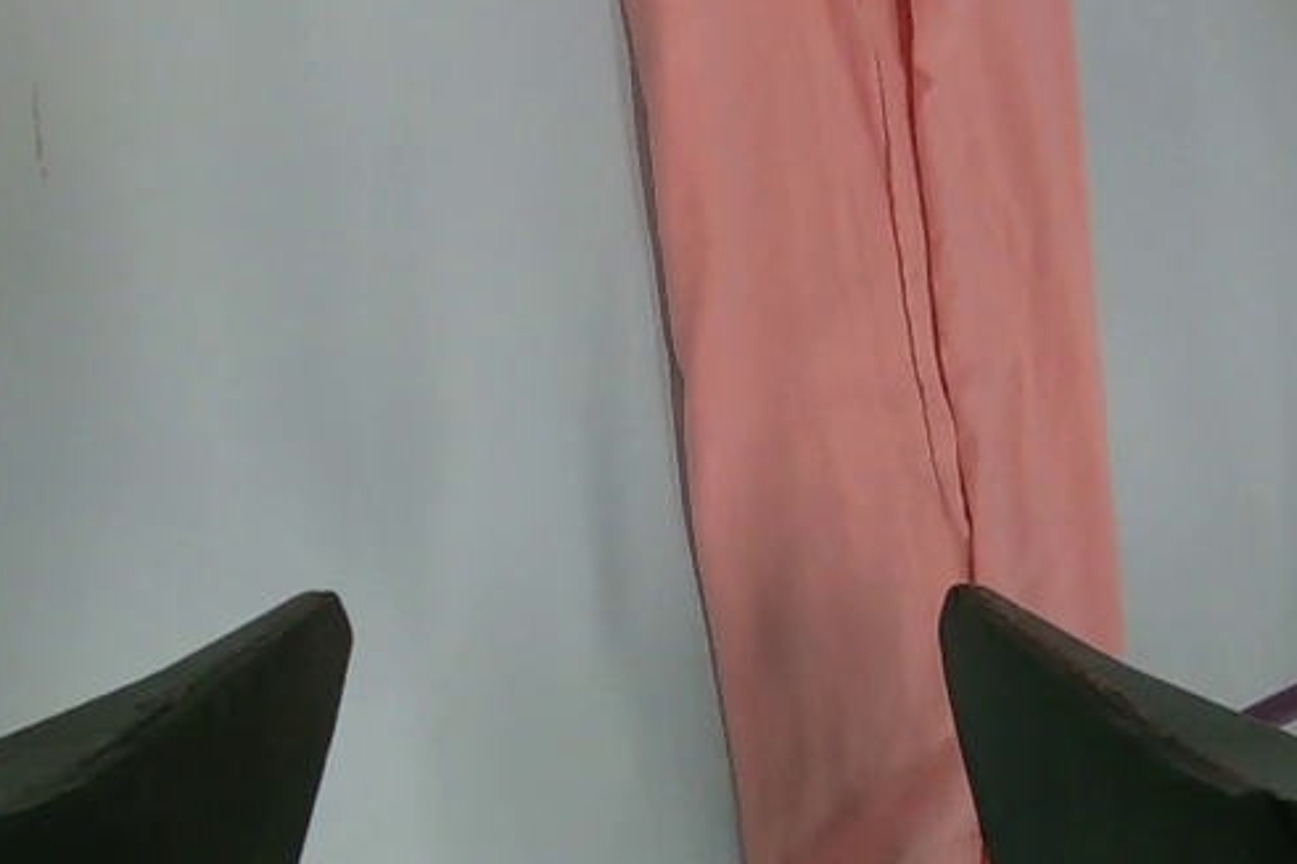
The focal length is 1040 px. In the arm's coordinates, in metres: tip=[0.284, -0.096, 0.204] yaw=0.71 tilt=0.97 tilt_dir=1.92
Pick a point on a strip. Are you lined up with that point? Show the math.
Strip: at (880, 379)
Where the gripper would land, going straight down: (365, 552)
Gap right in the picture ≈ 0.200 m
Gap up in the picture ≈ 0.062 m
Picture right, in the arm's axes = (cos(yaw), sin(yaw)) = (cos(0.71), sin(0.71)) = (0.758, 0.652)
Picture up, in the arm's axes = (-sin(yaw), cos(yaw)) = (-0.652, 0.758)
Move = gap right · picture right + gap up · picture up = 0.200 · (0.758, 0.652) + 0.062 · (-0.652, 0.758) = (0.111, 0.177) m
Goal = tip + move = (0.284, -0.096) + (0.111, 0.177) = (0.395, 0.081) m
Length of the move = √(0.111² + 0.177²) = 0.209 m
Lined up (within 0.02 m)? 0.209 ≥ 0.02, so no
